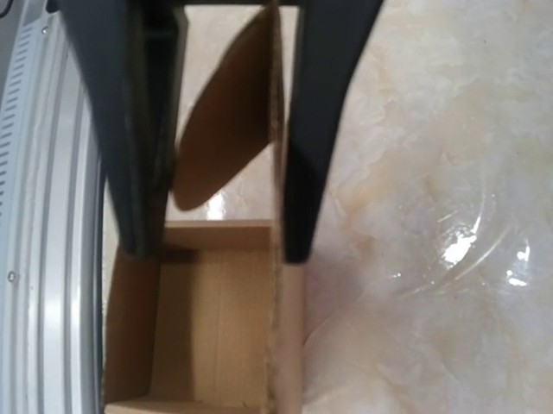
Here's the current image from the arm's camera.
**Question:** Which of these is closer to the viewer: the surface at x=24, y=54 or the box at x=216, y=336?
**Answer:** Out of the surface at x=24, y=54 and the box at x=216, y=336, closest to the camera is the box at x=216, y=336.

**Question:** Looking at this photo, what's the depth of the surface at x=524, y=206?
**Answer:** Along the camera's viewing axis, the surface at x=524, y=206 is 26.1 cm out.

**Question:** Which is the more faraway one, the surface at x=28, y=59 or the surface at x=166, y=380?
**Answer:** In terms of distance to the camera, between the surface at x=28, y=59 and the surface at x=166, y=380 the larger belongs to the surface at x=28, y=59.

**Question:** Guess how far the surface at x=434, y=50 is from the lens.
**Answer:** The depth of the surface at x=434, y=50 is 31.0 cm.

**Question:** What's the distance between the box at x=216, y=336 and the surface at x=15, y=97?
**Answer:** The box at x=216, y=336 and the surface at x=15, y=97 sit about 34.9 cm from each other.

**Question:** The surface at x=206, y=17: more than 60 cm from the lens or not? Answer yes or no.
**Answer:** no

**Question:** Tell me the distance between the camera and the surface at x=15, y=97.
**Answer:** The picture puts the surface at x=15, y=97 at a depth of 43.0 cm.

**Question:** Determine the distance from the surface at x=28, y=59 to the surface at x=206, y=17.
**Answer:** The 3D distance between the surface at x=28, y=59 and the surface at x=206, y=17 comes to 22.1 cm.

